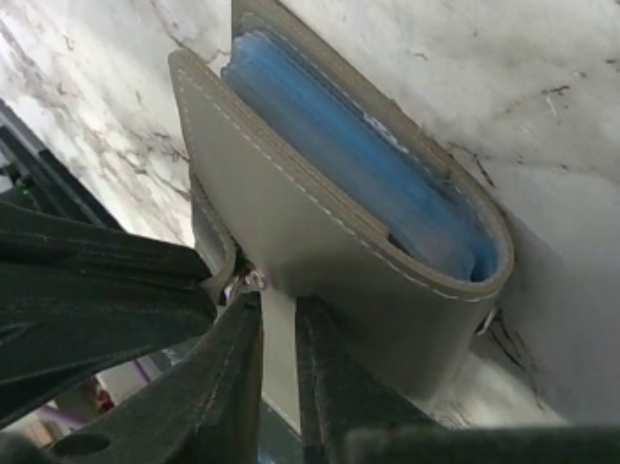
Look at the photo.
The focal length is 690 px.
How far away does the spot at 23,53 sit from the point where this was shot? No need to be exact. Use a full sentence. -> Relative to the camera, the spot at 23,53 sits at a depth of 35 cm.
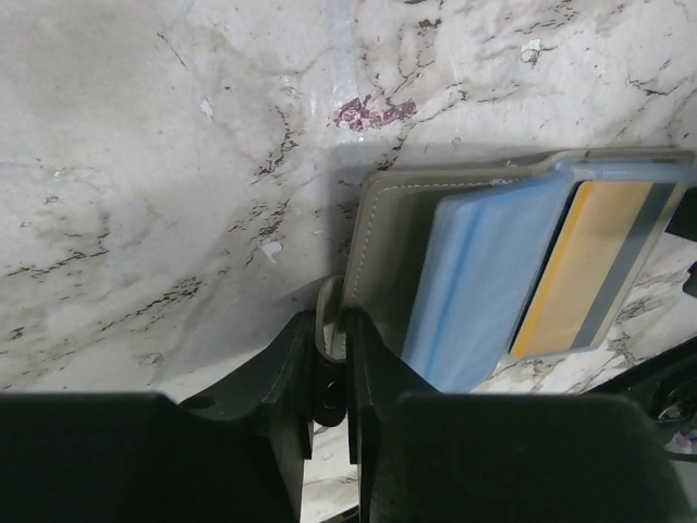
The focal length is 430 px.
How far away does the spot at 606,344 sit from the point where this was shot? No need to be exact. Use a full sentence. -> Relative to the camera, the spot at 606,344 sits at a depth of 25 cm.
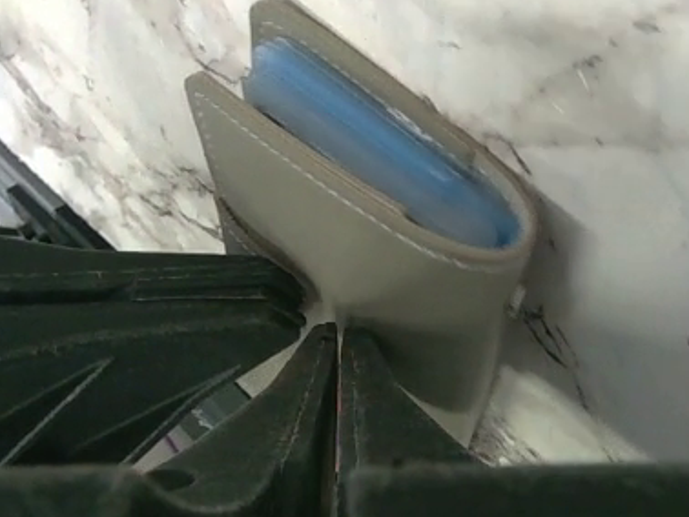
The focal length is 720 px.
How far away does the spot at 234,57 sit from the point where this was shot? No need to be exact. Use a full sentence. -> Relative to the camera, the spot at 234,57 sits at a depth of 17 cm.
